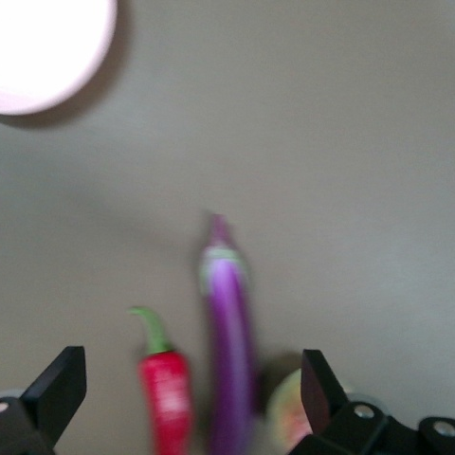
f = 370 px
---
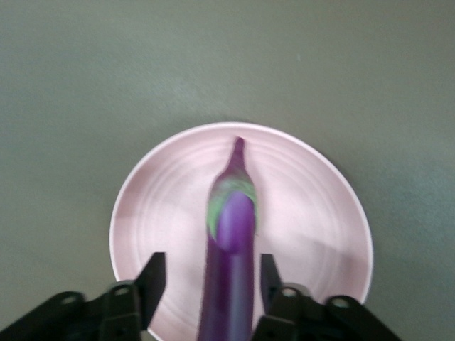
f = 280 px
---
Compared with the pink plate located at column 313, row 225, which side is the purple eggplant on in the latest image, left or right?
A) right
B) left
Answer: B) left
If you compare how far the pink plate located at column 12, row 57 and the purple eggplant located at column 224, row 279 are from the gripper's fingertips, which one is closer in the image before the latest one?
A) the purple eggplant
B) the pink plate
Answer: A) the purple eggplant
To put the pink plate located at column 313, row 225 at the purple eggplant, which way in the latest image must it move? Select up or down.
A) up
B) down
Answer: B) down
